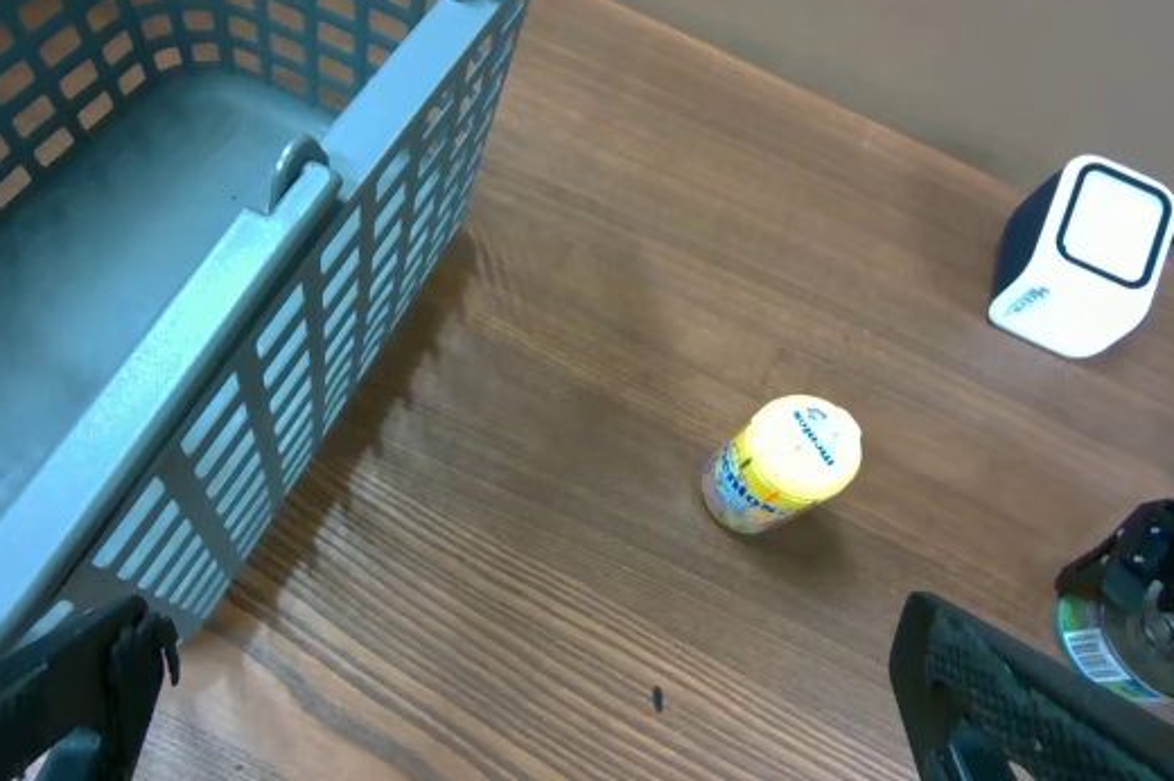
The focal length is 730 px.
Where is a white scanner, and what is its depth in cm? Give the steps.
Position in the image: (1093, 226)
Edges: (1050, 351), (1112, 163)
Span in the image = √((1112 − 1050)² + (351 − 163)²) = 198 px
Actual span ≈ 14.4 cm
Distance = focal length × actual span ÷ span in the image = 730 × 14.4 ÷ 198 = 53.1 cm
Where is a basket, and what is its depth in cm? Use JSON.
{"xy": [145, 156], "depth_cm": 46.9}
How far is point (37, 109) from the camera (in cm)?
41.9
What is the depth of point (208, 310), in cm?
14.9
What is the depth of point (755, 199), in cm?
58.5
